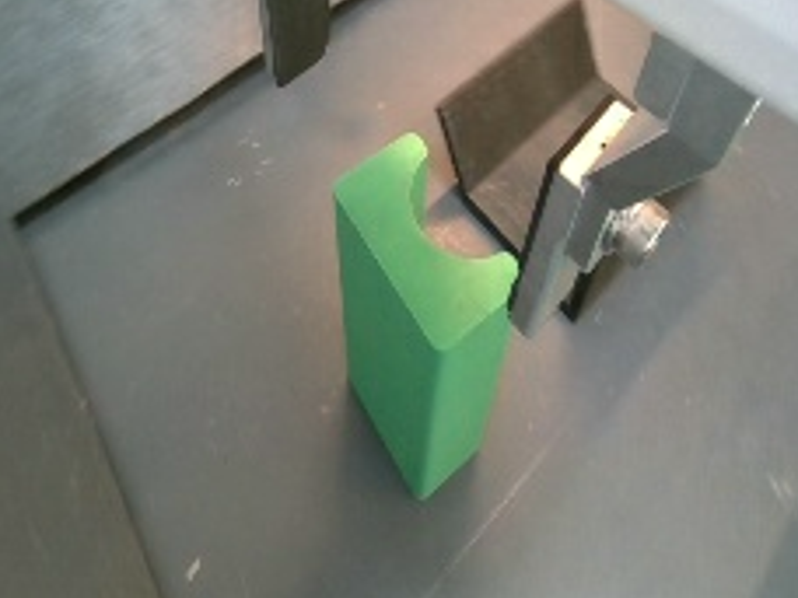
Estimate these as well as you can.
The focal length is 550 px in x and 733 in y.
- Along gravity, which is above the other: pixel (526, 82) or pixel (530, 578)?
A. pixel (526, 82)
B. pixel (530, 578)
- A
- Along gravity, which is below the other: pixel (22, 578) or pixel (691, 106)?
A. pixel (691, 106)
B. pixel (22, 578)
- B
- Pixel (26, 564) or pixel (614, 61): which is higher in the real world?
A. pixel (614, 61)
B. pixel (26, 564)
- B
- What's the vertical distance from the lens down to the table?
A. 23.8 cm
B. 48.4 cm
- A
